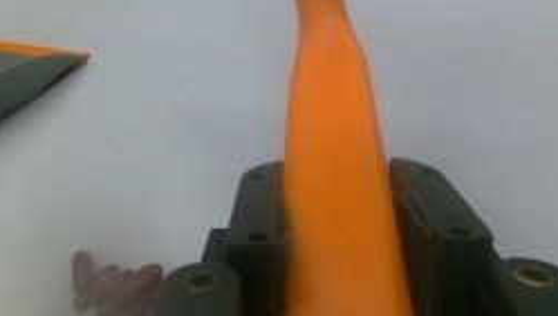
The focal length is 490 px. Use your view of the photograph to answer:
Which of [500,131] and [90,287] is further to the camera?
[500,131]

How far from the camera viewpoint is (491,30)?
0.256m

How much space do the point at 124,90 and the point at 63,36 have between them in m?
0.089

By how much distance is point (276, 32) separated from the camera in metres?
0.282

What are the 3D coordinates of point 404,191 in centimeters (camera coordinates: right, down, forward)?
(2.3, 0.6, 8.9)

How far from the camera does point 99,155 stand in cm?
22.2

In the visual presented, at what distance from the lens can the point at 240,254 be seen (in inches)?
2.95

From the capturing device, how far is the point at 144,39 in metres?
0.297

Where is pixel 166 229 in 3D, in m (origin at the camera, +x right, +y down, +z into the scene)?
(-0.042, 0.027, 0.183)

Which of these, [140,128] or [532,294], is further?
[140,128]

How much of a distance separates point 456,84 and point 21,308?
0.200 meters

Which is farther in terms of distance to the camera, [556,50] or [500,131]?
[556,50]

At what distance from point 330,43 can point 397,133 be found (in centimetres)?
10.9

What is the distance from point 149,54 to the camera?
0.283 metres

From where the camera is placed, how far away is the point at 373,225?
3.21 inches

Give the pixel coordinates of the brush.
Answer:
(328, 128)

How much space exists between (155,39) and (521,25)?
206mm

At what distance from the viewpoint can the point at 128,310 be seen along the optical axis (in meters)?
0.156
